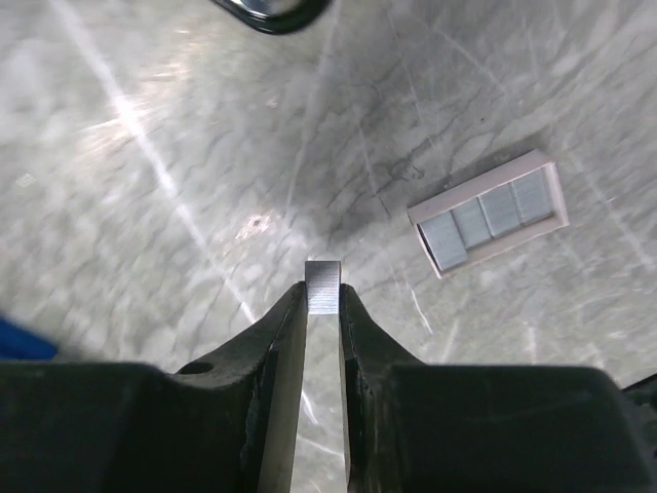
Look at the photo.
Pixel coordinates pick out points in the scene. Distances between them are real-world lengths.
how far apart point (65, 264) and point (293, 19)
Roughly is fine. Write numbers in words.
Answer:
Fourteen centimetres.
Estimate the real-world distance between point (149, 104) and point (365, 353). Roughly is fine. Write numbers in words.
Answer:
Eleven centimetres.
What's the camera depth reading for point (290, 214)? Roughly is fine. Write numbers in words.
Answer:
Sixteen centimetres.
Is point (490, 265) further away from the camera than point (365, 353)? (yes/no)
Answer:
Yes.
Distance of point (149, 104) from the lens? Roughly is fine. Write numbers in words.
Answer:
Fourteen centimetres.
For the log: distance between point (490, 265) and point (335, 421)? Roughly is fine. Write numbers in words.
Answer:
Thirteen centimetres.
depth of point (335, 421)
Roughly is fine. Write numbers in words.
Answer:
Twenty-four centimetres.
